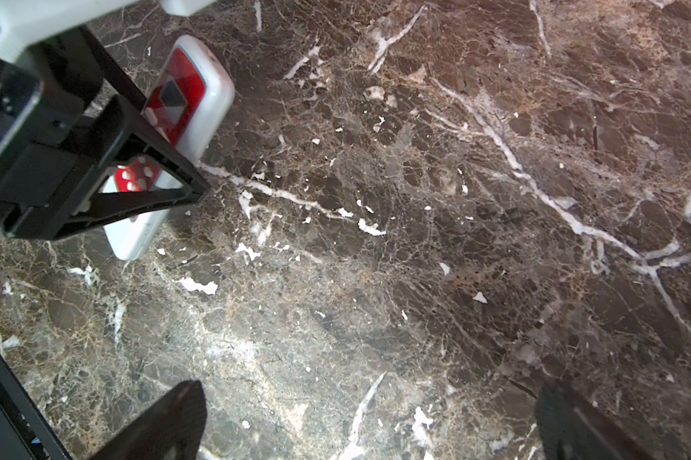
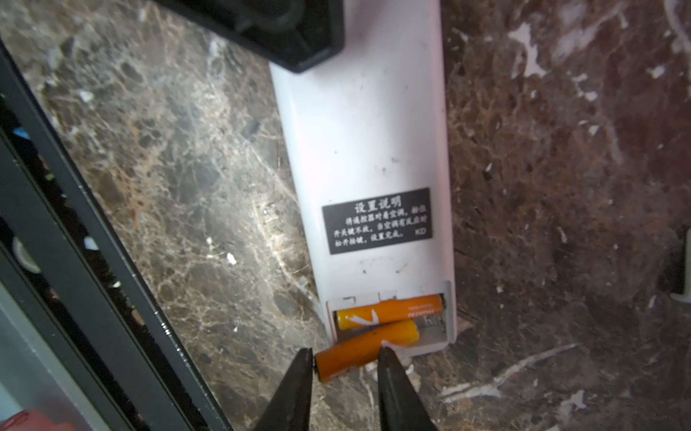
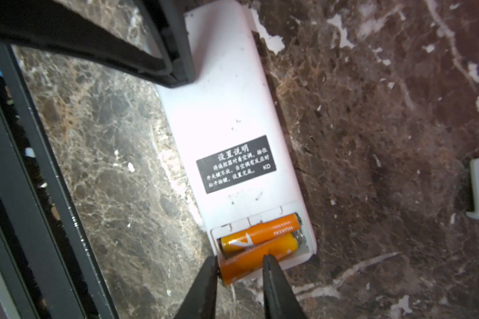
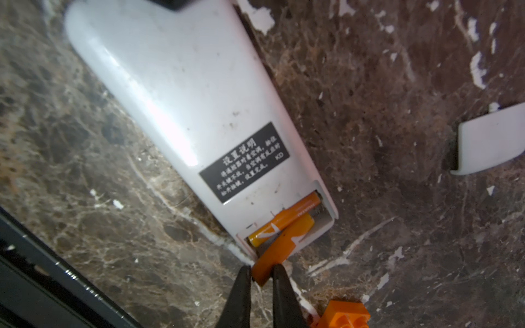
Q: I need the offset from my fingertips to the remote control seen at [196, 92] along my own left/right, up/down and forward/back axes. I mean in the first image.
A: 9.1 centimeters to the left; 6.0 centimeters up; 12.7 centimeters forward
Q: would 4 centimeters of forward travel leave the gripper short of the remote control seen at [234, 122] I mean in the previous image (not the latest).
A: No
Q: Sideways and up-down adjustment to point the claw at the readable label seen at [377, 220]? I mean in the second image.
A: 1.3 centimeters to the right; 5.0 centimeters up
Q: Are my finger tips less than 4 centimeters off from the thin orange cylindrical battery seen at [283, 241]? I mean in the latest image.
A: Yes
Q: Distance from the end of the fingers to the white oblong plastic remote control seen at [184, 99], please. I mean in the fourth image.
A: 8.4 centimeters
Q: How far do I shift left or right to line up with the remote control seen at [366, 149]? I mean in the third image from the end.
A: 0.9 centimeters to the right
